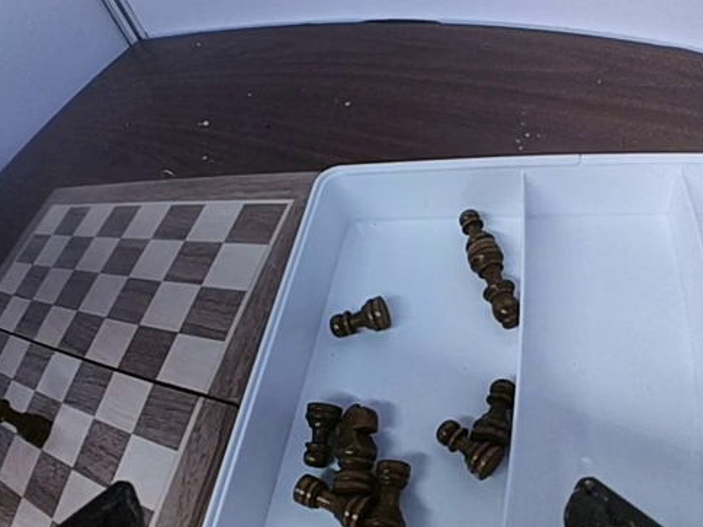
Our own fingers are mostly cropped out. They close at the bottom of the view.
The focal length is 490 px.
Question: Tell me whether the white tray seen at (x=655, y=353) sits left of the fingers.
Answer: nope

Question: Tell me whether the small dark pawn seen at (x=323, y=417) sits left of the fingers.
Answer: yep

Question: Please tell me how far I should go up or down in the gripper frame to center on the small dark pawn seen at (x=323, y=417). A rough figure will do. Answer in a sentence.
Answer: Move the gripper 6 centimeters down.

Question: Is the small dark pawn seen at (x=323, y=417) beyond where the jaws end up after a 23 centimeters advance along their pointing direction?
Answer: nope

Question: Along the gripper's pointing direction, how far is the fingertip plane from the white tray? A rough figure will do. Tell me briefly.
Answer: About 9 centimeters along the axis.

